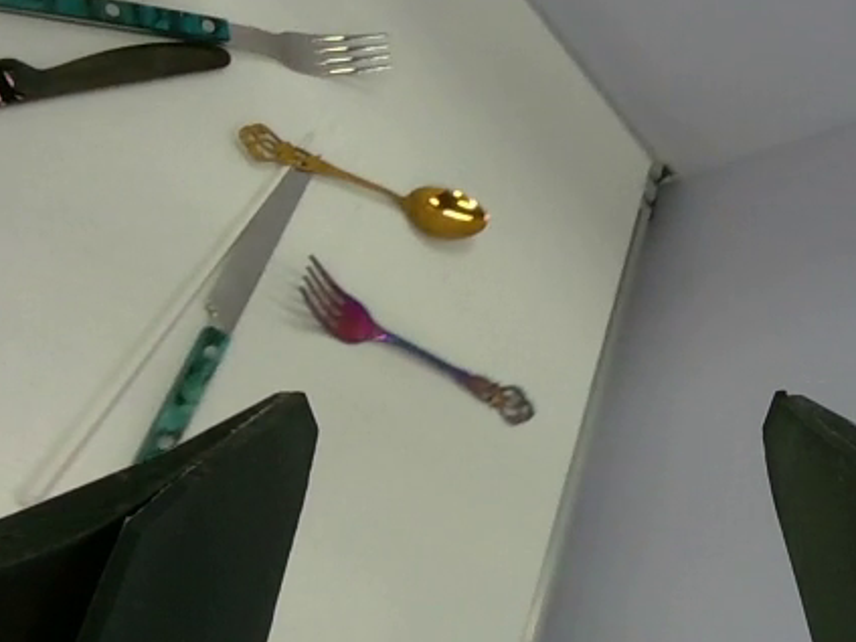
Prompt: If the iridescent fork at pixel (399, 345) slid into the teal-handled knife at pixel (225, 323), which way would the teal-handled knife at pixel (225, 323) get knocked from the camera's view, right or left?
Response: left

Prompt: If this photo were flipped upside down, would the black knife at pixel (57, 75) appear below the teal-handled knife at pixel (225, 323)?
Response: yes

Prompt: Using screen coordinates where y increases downward, is the dy needed to move a cursor from the teal-handled knife at pixel (225, 323) to the black knife at pixel (57, 75) negative or positive?
Response: negative

Prompt: To tap the teal-handled fork at pixel (156, 21) on the edge nearest to the gripper, which edge should the gripper aim for, right or left as seen by the camera?
Response: right

Prompt: With y measured upward from the image's bottom edge, is the y of the teal-handled fork at pixel (156, 21) greater than the y of the iridescent fork at pixel (399, 345)?
Response: yes

Prompt: If the gripper were directly over the teal-handled fork at pixel (156, 21) but should be over the iridescent fork at pixel (399, 345), which way should it shift to correct the error, right or left?
Response: right

